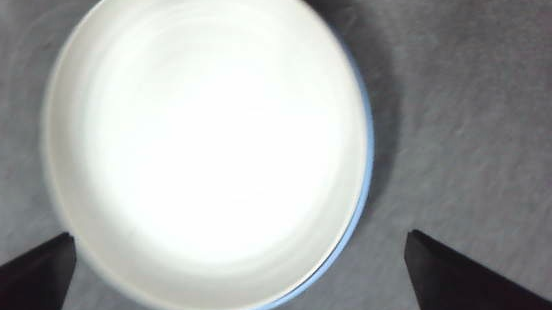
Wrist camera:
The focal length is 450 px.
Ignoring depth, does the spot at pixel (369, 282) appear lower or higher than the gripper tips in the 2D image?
Lower
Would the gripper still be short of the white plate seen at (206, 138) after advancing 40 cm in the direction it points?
Nope
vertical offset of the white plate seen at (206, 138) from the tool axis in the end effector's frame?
Down by 3.3 cm
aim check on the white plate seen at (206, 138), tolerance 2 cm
Nope
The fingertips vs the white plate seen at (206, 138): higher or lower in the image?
Lower
